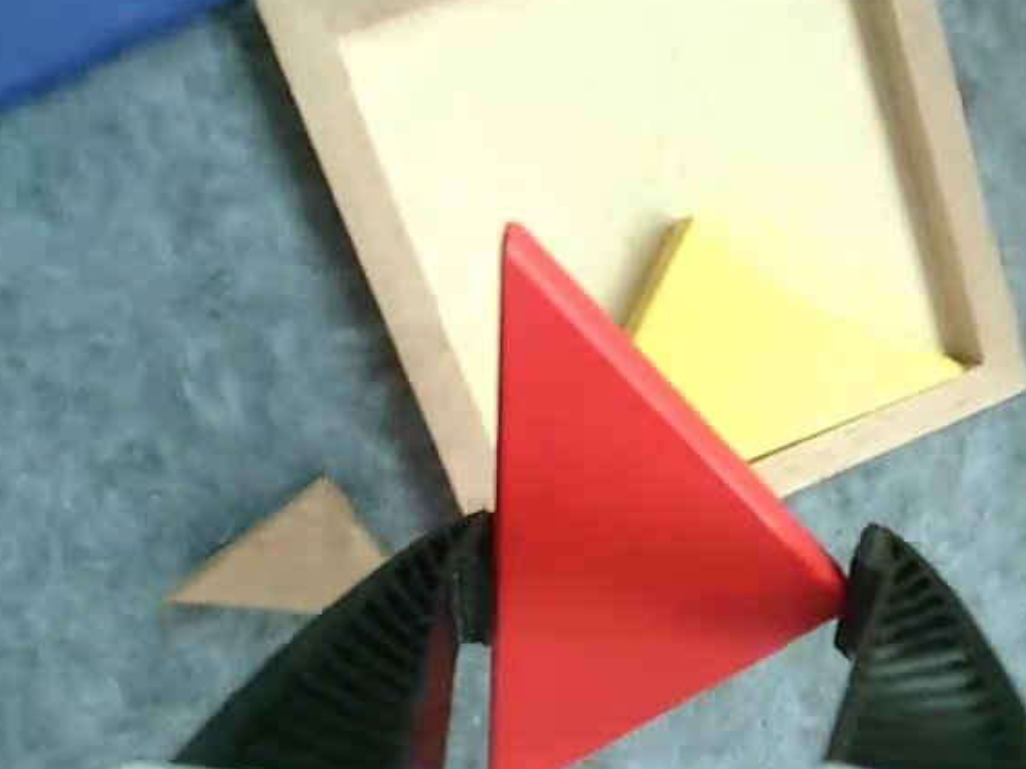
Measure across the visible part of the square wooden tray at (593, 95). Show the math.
Physical span ~ 12.1 cm
Edge pixels: (366, 271), (965, 123)
Apparent span = sqrt((965 - 366)**2 + (271 - 123)**2) = 617 px
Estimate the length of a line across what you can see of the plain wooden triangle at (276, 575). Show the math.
Physical span ~ 1.8 cm
Edge pixels: (246, 534), (303, 611)
Apparent span = sqrt((303 - 246)**2 + (611 - 534)**2) = 96 px
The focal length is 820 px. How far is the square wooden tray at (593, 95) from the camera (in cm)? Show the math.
Depth = focal length * physical span / apparent span = 820 * 12.1 / 617 = 16.1 cm
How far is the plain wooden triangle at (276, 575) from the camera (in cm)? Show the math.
Depth = focal length * physical span / apparent span = 820 * 1.8 / 96 = 15.4 cm
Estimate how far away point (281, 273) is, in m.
0.151
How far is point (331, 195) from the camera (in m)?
0.151
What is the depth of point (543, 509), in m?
0.105
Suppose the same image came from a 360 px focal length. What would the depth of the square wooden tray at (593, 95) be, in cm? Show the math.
Depth = focal length * physical span / apparent span = 360 * 12.1 / 617 = 7.1 cm
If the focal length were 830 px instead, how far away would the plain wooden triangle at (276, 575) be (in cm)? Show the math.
Depth = focal length * physical span / apparent span = 830 * 1.8 / 96 = 15.6 cm
